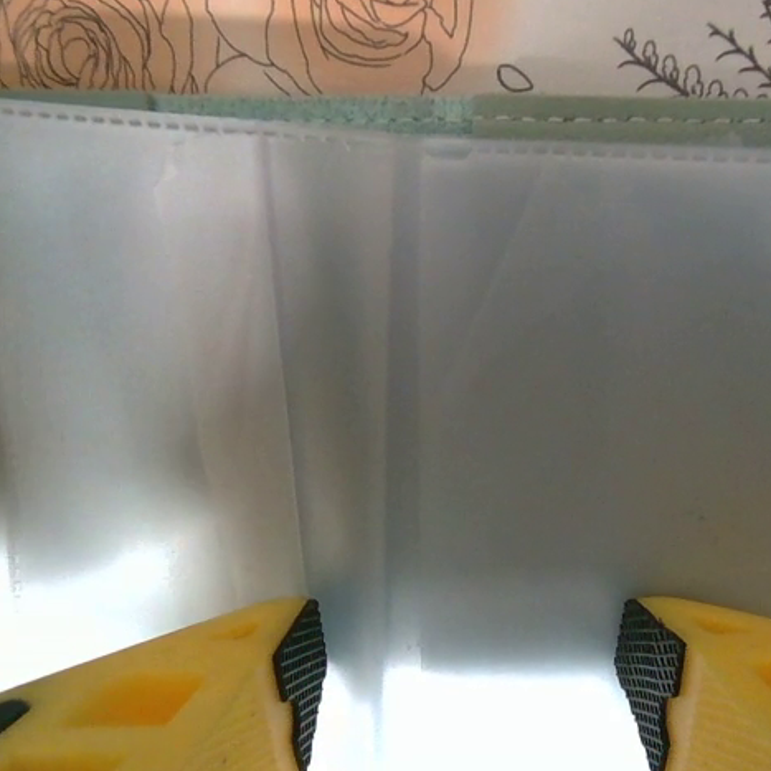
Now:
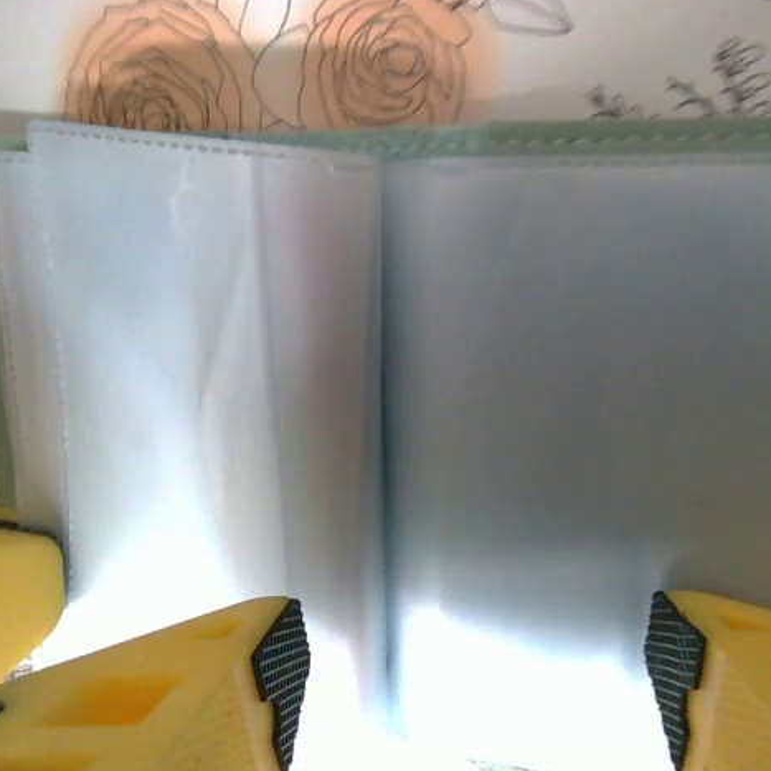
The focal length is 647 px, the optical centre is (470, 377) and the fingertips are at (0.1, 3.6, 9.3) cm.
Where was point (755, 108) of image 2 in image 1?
out of view
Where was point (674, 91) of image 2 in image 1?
[715, 38]
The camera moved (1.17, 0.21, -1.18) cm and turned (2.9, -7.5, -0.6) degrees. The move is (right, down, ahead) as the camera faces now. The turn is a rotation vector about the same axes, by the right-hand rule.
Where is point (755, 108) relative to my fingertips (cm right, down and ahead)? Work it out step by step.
Match in image 1: out of view, so can't triangulate
Depth ≈ 8.1 cm
Right of the camera = (x - centre x) · depth / focal length = (755 - 470) · 8.1 / 647 = 3.6 cm
Down from the camera = (y - centre y) · depth / focal length = (108 - 377) · 8.1 / 647 = -3.4 cm
Offset = (right, down, depth) - fingertips = (3.6, -3.4, 8.1) - (0.1, 3.6, 9.3) = (3.5, -7.0, -1.2) cm
Between the fingers? no
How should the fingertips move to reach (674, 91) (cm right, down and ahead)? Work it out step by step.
Match in image 1: (715, 38)
Lens distortion: small
Without the rotation = (715, 38) rotated by (-2.9, 7.5, 0.6) degrees = (813, 63)
Shift in x = 813 - 674 = 139 px
Pixels from centre = 813 - 470 = 343 px
Depth = (focal length · move right - pixels from centre · move ahead) / shift = (647 · 1.17 - 343 · (-1.18)) / 139 = (756.99 - (-404.74)) / 139 = 1161.73 / 139 = 8.4 cm
Right of the camera = (x - centre x) · depth / focal length = (674 - 470) · 8.4 / 647 = 2.6 cm
Down from the camera = (y - centre y) · depth / focal length = (91 - 377) · 8.4 / 647 = -3.7 cm
Offset = (right, down, depth) - fingertips = (2.6, -3.7, 8.4) - (0.1, 3.6, 9.3) = (2.5, -7.3, -0.9) cm
Between the fingers? no
